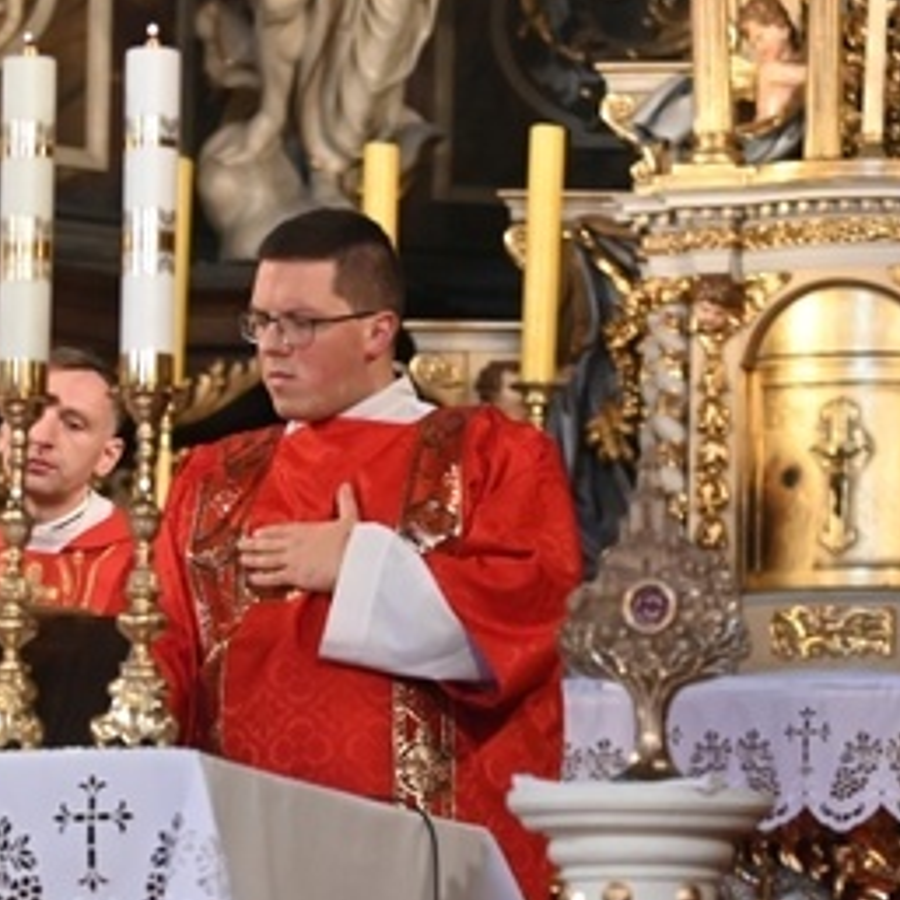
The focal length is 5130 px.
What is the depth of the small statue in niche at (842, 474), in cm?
1064.8
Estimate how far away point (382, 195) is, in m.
10.672
